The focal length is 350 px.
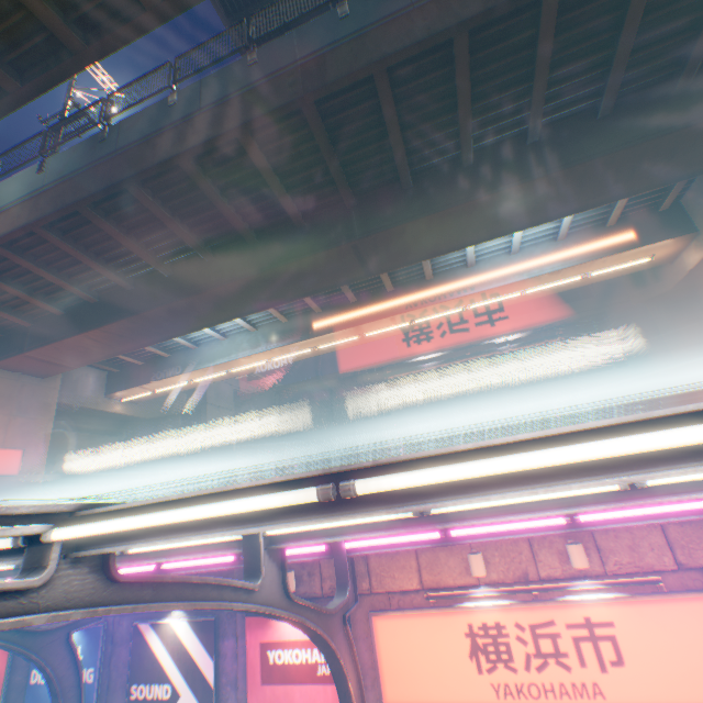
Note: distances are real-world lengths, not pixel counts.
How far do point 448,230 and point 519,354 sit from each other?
21.1m

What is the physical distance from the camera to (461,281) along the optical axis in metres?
14.8

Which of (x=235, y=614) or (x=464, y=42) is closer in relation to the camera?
(x=464, y=42)

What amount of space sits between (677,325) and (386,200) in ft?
49.7

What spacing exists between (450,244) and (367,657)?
11.1 meters

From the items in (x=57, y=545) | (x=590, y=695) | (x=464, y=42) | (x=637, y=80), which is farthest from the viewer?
(x=637, y=80)

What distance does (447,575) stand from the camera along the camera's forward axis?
768 centimetres

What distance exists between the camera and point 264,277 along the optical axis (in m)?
11.5

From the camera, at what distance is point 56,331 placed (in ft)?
45.2

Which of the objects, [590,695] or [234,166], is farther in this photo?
[234,166]

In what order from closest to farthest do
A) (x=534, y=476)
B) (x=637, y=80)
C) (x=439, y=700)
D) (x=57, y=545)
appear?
(x=534, y=476), (x=57, y=545), (x=439, y=700), (x=637, y=80)

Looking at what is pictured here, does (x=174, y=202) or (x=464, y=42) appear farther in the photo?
(x=174, y=202)

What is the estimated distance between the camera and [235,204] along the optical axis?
10.8 meters

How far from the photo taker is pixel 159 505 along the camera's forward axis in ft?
8.64

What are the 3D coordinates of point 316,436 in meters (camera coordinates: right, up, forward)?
(-3.13, -7.69, 31.75)

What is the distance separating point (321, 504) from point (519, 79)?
423 inches

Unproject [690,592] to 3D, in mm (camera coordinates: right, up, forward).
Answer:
(6003, -4271, 6227)

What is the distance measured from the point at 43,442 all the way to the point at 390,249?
680 inches

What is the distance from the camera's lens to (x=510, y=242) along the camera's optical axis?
14266 millimetres

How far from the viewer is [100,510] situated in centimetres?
270

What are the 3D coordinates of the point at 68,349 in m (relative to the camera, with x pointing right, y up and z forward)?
(-11.40, 0.07, 14.16)

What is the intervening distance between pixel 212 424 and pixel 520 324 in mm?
30809

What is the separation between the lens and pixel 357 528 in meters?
4.83
